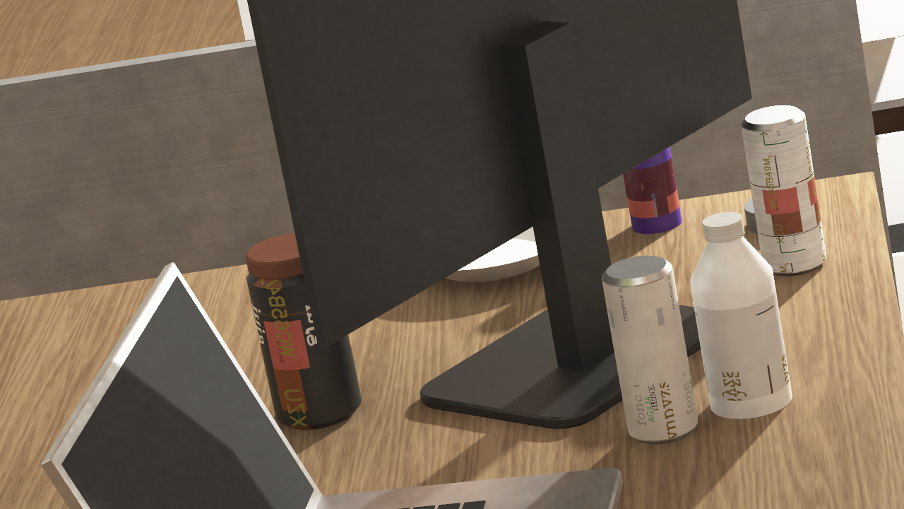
Where along the depth axis is the monitor at [484, 162], counting from the camera in m? Reply in plain English. -> The monitor at [484, 162] sits about 2.64 metres away.
how far apart the can at [784, 189] and the monitor at [484, 162]
Use m. Reply in plain English. -> Roughly 0.31 metres.
Determine whether the bottle at [739, 324] is positioned at a distance of less than 2 metres from the camera. Answer yes or no. -> No.
Please report the distance between the lens and the can at [784, 189]. Use m. Reply in plain English. -> I'd say 2.82 metres.
What is the distance between the bottle at [739, 324] and pixel [767, 292], measured point to point in m? Reply in plain English. -> Roughly 0.03 metres.
Give me the depth of pixel [586, 385]. Use m. Reply in plain English. -> Looks like 2.68 metres.
Camera distance of pixel [53, 264] in m? Reply in plain English. -> The depth is 3.42 metres.
Find the depth of pixel [608, 100]. Use m. Reply in plain English. -> It's about 2.74 metres away.
